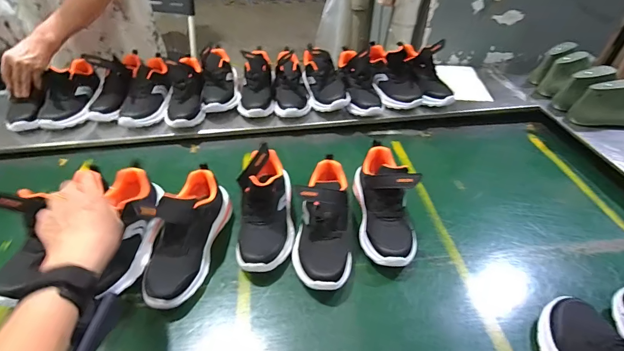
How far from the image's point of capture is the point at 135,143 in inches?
29.47

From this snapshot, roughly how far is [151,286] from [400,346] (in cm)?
35.5

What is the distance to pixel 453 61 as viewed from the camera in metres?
1.039

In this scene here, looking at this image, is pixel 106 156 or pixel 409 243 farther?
pixel 106 156

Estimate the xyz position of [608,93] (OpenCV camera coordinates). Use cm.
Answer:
(63.7, -17.5, 74.3)

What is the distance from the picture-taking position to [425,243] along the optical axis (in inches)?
22.75

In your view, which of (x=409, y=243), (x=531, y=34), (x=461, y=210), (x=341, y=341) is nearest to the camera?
(x=341, y=341)

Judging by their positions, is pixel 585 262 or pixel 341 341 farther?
pixel 585 262

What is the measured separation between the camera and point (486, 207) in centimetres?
64.4

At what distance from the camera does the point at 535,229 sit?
612 mm

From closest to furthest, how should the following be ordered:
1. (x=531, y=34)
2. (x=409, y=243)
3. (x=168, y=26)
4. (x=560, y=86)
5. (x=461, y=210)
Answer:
(x=409, y=243), (x=461, y=210), (x=560, y=86), (x=531, y=34), (x=168, y=26)

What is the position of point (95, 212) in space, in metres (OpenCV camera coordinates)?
(-0.242, 0.041, 0.367)

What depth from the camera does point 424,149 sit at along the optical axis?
2.706 feet

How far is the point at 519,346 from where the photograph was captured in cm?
45.6

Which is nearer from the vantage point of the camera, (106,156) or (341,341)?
(341,341)

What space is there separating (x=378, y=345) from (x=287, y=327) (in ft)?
0.411

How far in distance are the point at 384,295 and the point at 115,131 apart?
71.0cm

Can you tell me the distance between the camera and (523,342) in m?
0.458

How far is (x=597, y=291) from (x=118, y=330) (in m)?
0.709

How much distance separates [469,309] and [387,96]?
1.759ft

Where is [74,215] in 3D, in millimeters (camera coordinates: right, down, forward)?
(-261, 44, 361)

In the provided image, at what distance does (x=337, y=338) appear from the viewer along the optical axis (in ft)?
1.488

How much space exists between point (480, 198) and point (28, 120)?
38.12 inches
